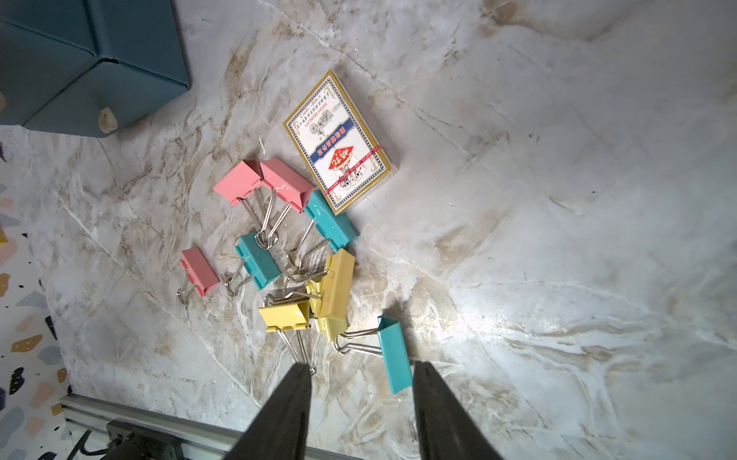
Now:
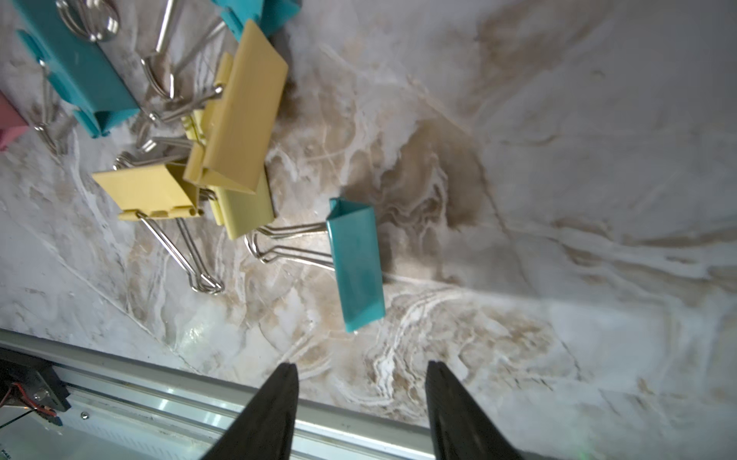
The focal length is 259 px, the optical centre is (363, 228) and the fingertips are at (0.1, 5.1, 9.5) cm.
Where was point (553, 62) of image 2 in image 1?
[470, 254]
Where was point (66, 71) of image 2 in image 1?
[254, 261]
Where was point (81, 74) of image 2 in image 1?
[260, 261]
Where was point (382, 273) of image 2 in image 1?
[409, 357]
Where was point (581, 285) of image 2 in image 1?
[521, 360]
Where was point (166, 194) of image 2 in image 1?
[294, 318]
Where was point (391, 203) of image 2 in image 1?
[410, 317]
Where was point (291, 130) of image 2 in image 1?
[356, 282]
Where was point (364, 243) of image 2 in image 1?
[397, 341]
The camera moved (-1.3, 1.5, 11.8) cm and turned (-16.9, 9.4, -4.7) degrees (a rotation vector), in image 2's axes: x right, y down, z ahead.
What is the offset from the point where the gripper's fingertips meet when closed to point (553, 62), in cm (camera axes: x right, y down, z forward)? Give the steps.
Same point in image 1: (470, 254)
Lens distortion: small
Corrected for the turn = (470, 254) rotated by (16.9, -9.4, 4.7) degrees = (424, 184)
Parallax in x = 424 - 553 = -129 px
Pixels from centre = 424 - 363 = 61 px
Depth = (focal length * move right - pixels from centre * move ahead) / parallax = (259 * (-1.3) - 61 * 11.8) / (-129) = (-336.7 - 719.8) / (-129) = -1056.5 / (-129) = 8.2 cm
Right of the camera ≈ 6.1 cm
Down from the camera ≈ -4.9 cm
Offset = (right, down, depth) - fingertips = (6.1, -4.9, 8.2) - (0.1, 5.1, 9.5) = (6.0, -10.0, -1.3) cm
If I closed now, would that point be between the fingertips? no
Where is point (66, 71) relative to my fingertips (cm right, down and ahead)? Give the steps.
Same point in image 1: (254, 261)
Lens distortion: small
Corrected for the turn = (254, 261) rotated by (16.9, -9.4, 4.7) degrees = (199, 171)
Parallax in x = 199 - 66 = 133 px
Pixels from centre = 199 - 363 = -164 px
Depth = (focal length * move right - pixels from centre * move ahead) / parallax = (259 * (-1.3) - (-164) * 11.8) / 133 = (-336.7 - (-1935.2)) / 133 = 1598.5 / 133 = 12.0 cm
Right of the camera ≈ -13.8 cm
Down from the camera ≈ -6.8 cm
Offset = (right, down, depth) - fingertips = (-13.8, -6.8, 12.0) - (0.1, 5.1, 9.5) = (-13.9, -11.9, 2.5) cm
If I closed now, would that point be between the fingertips? no
